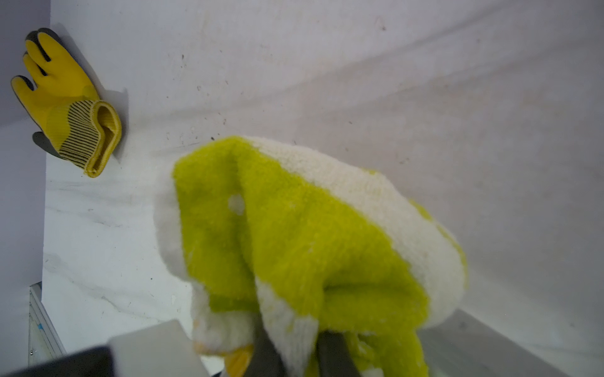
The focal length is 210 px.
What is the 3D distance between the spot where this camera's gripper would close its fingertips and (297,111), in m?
0.094

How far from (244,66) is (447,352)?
0.596 feet

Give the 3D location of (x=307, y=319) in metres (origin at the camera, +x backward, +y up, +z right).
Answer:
(-0.062, -0.037, 0.003)

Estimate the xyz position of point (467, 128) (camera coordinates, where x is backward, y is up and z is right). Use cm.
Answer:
(-8.8, 2.2, 7.1)

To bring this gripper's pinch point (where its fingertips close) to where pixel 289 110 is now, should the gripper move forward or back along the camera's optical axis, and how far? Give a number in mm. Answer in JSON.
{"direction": "forward", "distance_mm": 29}

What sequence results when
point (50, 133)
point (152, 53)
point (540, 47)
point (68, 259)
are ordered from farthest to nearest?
point (68, 259), point (50, 133), point (152, 53), point (540, 47)

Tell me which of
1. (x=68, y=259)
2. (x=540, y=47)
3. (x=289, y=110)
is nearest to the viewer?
(x=540, y=47)

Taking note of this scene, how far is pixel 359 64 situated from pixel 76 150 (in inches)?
10.97

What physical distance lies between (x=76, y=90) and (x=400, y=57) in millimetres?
319

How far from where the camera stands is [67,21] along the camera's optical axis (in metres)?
0.249

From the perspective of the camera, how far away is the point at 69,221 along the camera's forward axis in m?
0.294

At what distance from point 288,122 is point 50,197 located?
1.389 feet

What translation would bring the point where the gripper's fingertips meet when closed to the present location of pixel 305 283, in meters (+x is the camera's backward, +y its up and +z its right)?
(0.032, 0.023, 0.002)

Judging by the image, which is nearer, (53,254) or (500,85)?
(500,85)

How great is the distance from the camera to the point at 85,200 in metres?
0.266

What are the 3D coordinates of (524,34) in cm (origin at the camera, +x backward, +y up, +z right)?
(-7.8, 5.2, 8.4)

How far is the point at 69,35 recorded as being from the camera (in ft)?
0.820

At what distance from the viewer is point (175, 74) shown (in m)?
0.168

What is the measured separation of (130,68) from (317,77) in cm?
19.2

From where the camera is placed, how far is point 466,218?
0.090 meters

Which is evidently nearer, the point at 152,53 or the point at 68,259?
the point at 152,53

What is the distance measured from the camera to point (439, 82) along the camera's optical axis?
3.57 inches

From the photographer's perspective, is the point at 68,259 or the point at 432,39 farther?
the point at 68,259

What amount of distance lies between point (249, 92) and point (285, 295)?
116 mm

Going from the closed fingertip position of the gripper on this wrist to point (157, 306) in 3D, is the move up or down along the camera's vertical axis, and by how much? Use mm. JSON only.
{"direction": "down", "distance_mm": 61}

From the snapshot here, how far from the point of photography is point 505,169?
3.29 inches

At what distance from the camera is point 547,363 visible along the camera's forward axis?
8.3 centimetres
